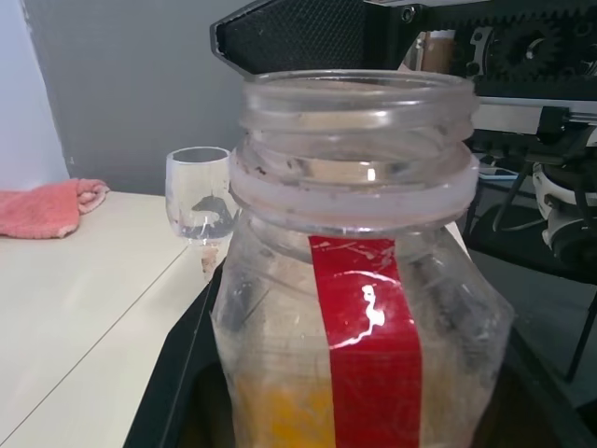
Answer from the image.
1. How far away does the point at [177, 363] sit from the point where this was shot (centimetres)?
6.2
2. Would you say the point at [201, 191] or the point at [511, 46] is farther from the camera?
point at [201, 191]
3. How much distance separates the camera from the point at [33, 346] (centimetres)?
35.4
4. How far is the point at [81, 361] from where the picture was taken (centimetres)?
33.9
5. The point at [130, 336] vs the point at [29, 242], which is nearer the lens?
point at [130, 336]
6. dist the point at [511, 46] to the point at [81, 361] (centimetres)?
39.6
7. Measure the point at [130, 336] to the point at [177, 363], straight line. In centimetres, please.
35.4
